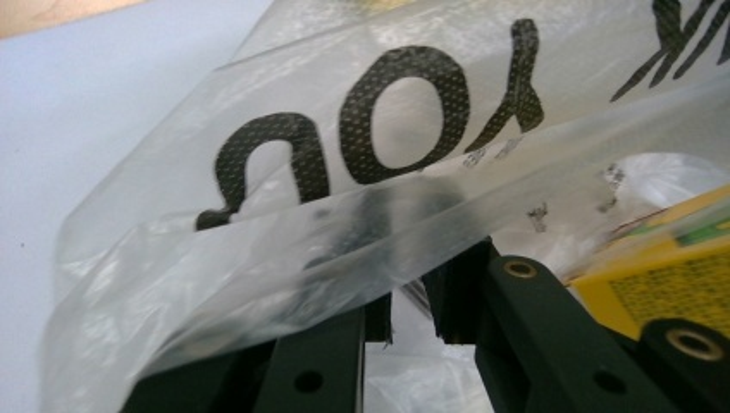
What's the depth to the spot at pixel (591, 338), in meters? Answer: 0.056
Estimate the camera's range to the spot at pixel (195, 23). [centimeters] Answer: 16.2
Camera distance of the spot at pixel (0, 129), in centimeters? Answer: 12.5
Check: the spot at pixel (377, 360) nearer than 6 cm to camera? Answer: no
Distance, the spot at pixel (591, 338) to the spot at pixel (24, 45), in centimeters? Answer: 19.9
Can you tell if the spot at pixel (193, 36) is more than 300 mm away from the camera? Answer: no
